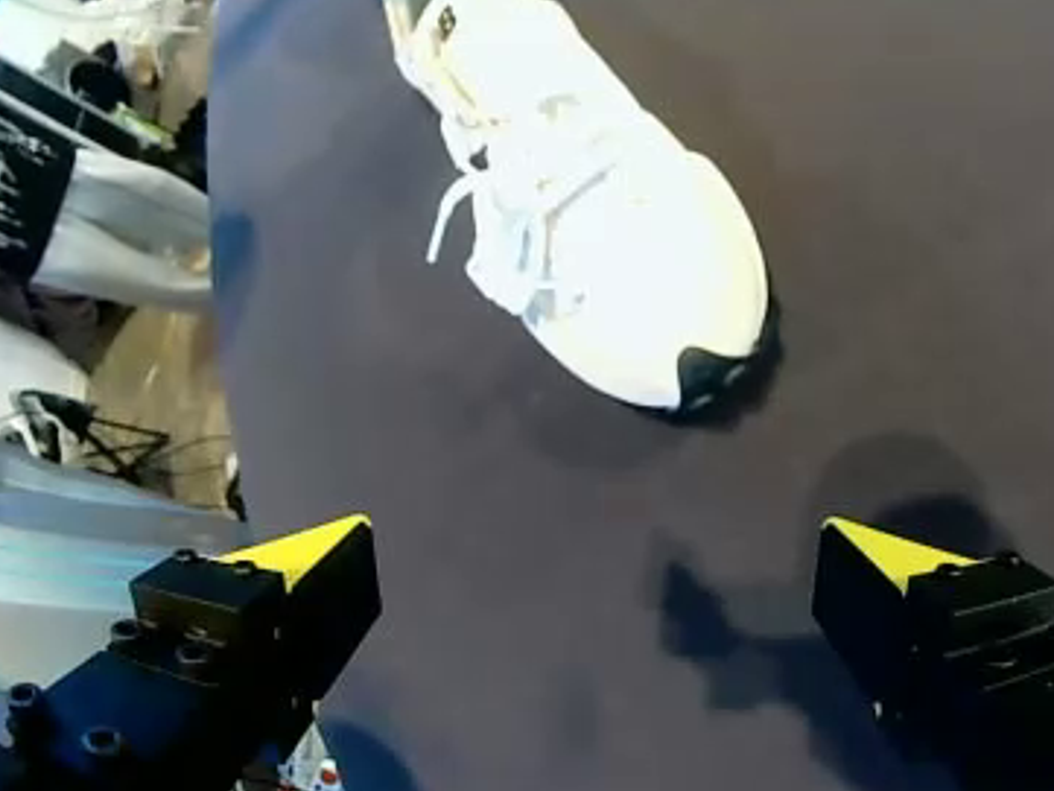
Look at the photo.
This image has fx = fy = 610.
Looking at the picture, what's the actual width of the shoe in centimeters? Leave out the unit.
8.8

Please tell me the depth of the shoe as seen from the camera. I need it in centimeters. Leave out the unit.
22.3

